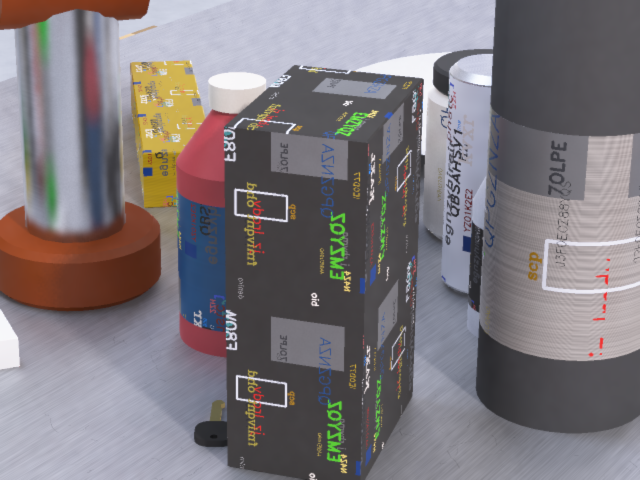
Prompt: What's the camera's distance to the key located at x=212, y=428? Tell me briefly.
Response: The depth is 33.4 inches.

Prompt: Now find how far the key located at x=212, y=428 is from the surface at x=324, y=5. Tell me briefly.
Response: About 32.2 inches, straight-line.

Prompt: Say the depth of the box located at x=163, y=124. Tell me briefly.
Response: About 45.9 inches.

Prompt: Judging by depth only, is the surface at x=581, y=369 nearer to the viewer than the surface at x=324, y=5?
Response: yes

Prompt: How far away does the surface at x=635, y=108 sit from the point where this was shot? Tell me briefly.
Response: I'd estimate 31.3 inches.

Prompt: Q: distance between the box located at x=163, y=124 and the surface at x=630, y=119? Tell me briefly.
Response: 17.6 inches or so.

